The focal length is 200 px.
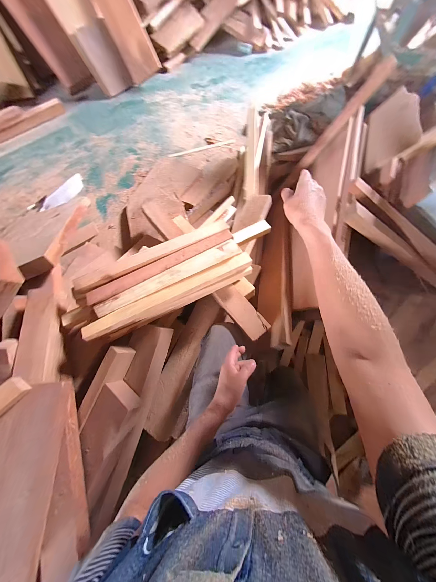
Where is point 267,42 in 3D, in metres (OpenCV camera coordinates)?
(0.426, -2.159, 1.752)

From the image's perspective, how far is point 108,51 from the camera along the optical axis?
153.2 cm

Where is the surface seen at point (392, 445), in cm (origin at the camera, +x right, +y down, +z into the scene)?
(16.7, 14.8, 19.3)

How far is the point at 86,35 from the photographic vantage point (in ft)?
4.731

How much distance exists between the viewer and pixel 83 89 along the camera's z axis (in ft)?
5.150

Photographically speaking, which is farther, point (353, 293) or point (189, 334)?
point (189, 334)

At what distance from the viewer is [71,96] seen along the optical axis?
5.170 feet

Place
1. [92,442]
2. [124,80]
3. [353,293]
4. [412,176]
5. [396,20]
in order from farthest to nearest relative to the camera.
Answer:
[124,80]
[396,20]
[412,176]
[92,442]
[353,293]

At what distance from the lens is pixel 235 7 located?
1.638 m

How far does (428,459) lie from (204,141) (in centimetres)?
171.8

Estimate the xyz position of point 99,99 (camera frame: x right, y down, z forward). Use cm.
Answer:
(-95.1, -153.4, 161.9)

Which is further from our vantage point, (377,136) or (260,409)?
(377,136)

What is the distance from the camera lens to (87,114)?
1.559 meters

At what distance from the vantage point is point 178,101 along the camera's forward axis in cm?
158.7

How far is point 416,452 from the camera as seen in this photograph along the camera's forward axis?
0.592ft

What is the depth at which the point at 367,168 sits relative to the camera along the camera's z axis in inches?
29.52

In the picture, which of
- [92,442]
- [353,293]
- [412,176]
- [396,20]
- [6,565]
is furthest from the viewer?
[396,20]

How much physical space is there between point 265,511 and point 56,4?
2620 millimetres

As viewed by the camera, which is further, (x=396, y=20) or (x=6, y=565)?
(x=396, y=20)

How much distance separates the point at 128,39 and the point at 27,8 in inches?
24.32

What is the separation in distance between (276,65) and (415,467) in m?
2.470

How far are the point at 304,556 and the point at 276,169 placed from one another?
158.4 centimetres

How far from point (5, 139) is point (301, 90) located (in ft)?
7.139
